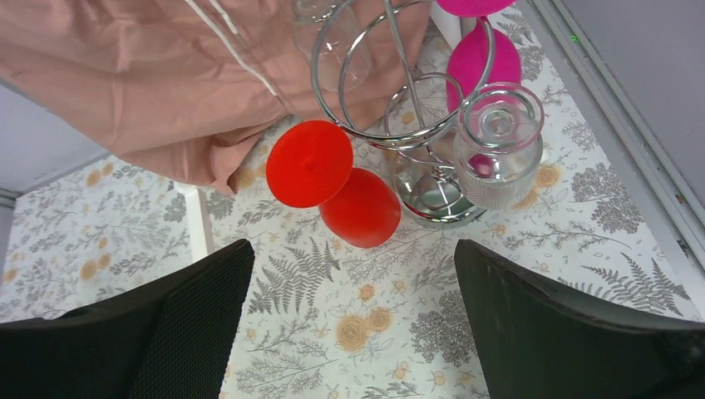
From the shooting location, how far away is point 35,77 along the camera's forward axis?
356 millimetres

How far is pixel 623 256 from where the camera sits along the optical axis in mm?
398

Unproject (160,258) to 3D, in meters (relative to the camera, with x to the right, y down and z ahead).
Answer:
(-0.337, 0.095, 0.617)

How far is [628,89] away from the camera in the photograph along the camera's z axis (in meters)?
0.48

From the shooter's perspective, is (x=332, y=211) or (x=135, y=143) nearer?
(x=332, y=211)

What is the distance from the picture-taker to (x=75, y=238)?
2.319 feet

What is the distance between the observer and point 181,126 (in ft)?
1.51

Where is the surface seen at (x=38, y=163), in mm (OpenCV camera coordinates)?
(-680, -87, 761)

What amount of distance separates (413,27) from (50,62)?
0.39 metres

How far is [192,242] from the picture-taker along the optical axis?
0.58 m

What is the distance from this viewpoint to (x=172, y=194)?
657mm

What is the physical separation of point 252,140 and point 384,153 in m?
0.22

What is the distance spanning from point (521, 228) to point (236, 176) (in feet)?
1.49

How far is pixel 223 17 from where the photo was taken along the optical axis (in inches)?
13.81

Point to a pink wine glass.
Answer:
(481, 58)

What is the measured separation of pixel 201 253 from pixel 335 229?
296mm

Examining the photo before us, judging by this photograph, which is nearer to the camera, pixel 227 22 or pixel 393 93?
pixel 227 22

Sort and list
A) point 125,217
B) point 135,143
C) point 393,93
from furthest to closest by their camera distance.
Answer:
1. point 125,217
2. point 393,93
3. point 135,143

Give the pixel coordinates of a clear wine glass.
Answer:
(497,145)
